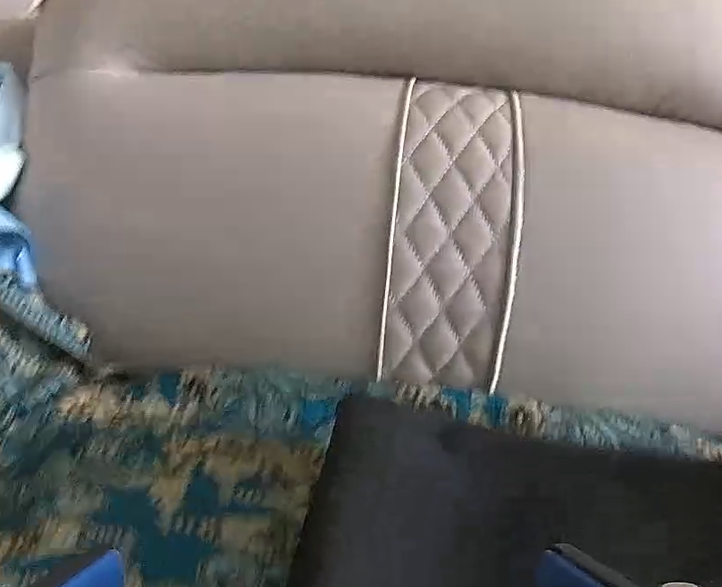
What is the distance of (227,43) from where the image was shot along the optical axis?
0.50 metres

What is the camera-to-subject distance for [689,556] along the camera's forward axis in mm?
271

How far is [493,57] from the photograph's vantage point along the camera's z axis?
1.591 ft

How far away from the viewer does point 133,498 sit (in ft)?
1.07

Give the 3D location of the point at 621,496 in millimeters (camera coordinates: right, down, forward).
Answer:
(135, 100, 312)

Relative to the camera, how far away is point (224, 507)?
32.6 cm

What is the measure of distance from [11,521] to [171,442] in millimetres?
114

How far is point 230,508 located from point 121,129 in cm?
31.3

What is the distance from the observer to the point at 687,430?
46.2cm

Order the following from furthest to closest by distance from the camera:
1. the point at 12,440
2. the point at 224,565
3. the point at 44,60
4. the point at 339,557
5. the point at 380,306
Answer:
the point at 44,60 → the point at 380,306 → the point at 12,440 → the point at 224,565 → the point at 339,557

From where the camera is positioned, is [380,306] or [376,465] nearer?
[376,465]

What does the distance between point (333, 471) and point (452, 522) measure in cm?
6.1

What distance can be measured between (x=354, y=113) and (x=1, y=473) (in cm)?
33.8

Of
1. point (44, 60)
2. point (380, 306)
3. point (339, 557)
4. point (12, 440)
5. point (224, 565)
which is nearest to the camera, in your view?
point (339, 557)

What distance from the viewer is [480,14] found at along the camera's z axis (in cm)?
47.6

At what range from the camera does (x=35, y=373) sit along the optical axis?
1.465 ft

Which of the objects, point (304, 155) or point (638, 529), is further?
point (304, 155)

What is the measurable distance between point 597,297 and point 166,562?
33.2cm

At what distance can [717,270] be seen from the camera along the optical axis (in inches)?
17.79

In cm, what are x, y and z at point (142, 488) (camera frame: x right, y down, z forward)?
(-11.9, 10.4, 33.6)

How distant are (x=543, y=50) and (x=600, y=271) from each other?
177mm

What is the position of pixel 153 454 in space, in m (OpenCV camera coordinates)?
(-0.124, 0.094, 0.374)
